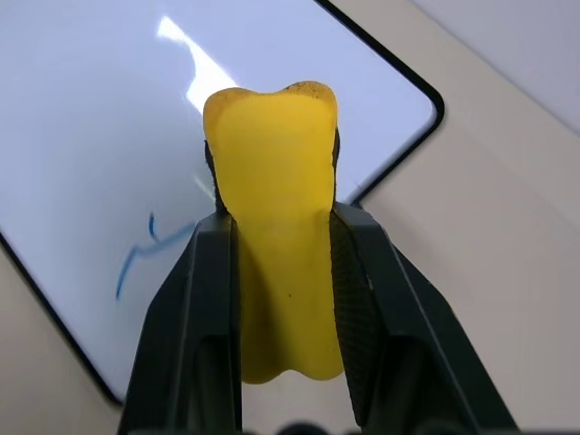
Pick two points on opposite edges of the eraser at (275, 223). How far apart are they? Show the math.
True size ~ 6.3 cm
Edges: (269, 93), (282, 371)
Size in pixels = sqrt((282 - 269)**2 + (371 - 93)**2) = 278 px
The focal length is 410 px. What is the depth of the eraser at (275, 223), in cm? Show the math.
Distance = focal length * true size / size in pixels = 410 * 6.3 / 278 = 9.3 cm
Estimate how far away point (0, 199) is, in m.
0.218
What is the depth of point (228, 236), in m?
0.083
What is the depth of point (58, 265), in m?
0.208
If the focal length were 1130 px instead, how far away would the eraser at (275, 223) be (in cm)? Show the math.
Distance = focal length * true size / size in pixels = 1130 * 6.3 / 278 = 25.6 cm
